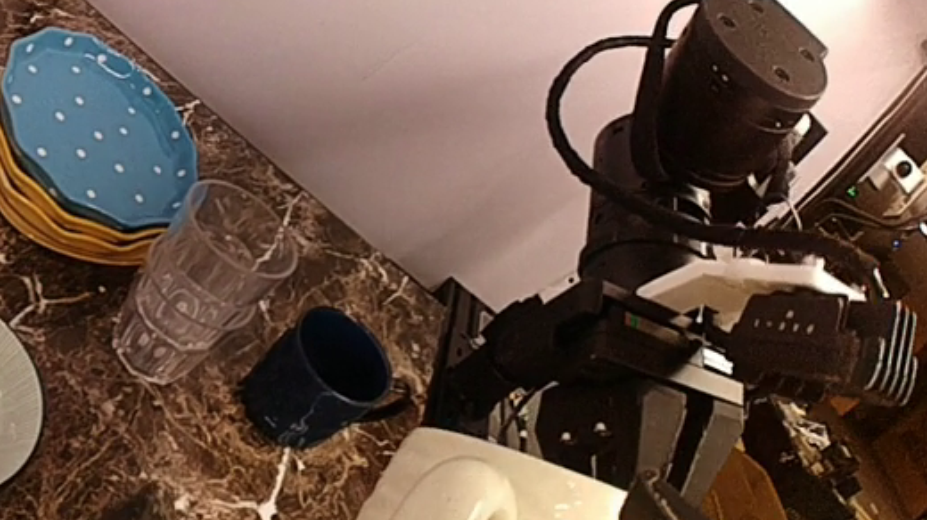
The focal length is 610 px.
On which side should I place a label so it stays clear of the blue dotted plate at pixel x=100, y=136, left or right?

right

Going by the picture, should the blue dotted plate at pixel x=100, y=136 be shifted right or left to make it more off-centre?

left

